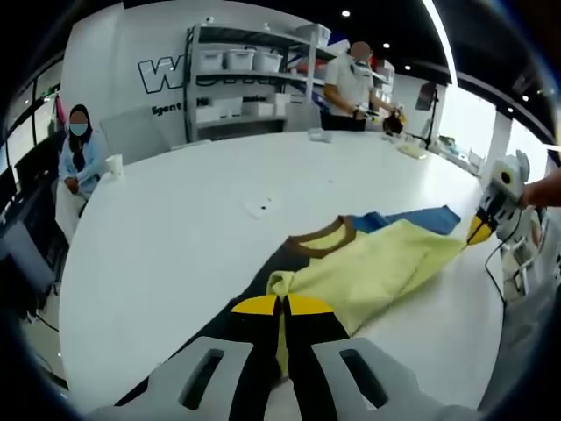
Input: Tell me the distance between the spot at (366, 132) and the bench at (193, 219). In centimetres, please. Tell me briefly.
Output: Around 169.5 cm, point to point.
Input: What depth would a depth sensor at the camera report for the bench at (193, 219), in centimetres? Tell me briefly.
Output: That's 32.7 cm.
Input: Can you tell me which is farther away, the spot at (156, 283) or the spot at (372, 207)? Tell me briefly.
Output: The spot at (372, 207).
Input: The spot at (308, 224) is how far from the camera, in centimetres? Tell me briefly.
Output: It's 34.0 cm away.
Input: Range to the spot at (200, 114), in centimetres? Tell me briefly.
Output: Estimated at 157.0 cm.
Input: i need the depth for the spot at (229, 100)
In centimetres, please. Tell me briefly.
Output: 185.1 cm or so.
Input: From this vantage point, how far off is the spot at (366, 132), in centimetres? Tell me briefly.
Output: It's roughly 151.5 cm from the lens.
